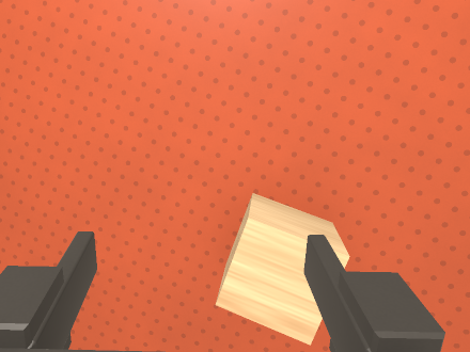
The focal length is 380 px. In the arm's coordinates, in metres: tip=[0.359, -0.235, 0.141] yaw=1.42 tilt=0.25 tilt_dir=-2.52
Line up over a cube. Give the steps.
Cube: pixel (276, 268)
Where the gripper would land: (227, 190)
Gap right in the image ≈ 0.031 m
Gap up in the image ≈ -0.026 m
Image right, in the arm's axes = (cos(yaw), sin(yaw)) = (cos(1.42), sin(1.42)) = (0.150, 0.989)
Image up, in the arm's axes = (-sin(yaw), cos(yaw)) = (-0.989, 0.150)
Move = gap right × image right + gap up × image up = 0.031 × (0.150, 0.989) + (-0.026) × (-0.989, 0.150) = (0.030, 0.027) m
Goal = tip + move = (0.359, -0.235) + (0.030, 0.027) = (0.389, -0.208) m
Length of the move = √(0.030² + 0.027²) = 0.040 m
Lined up already (within 0.02 m)? 0.040 ≥ 0.02, so no
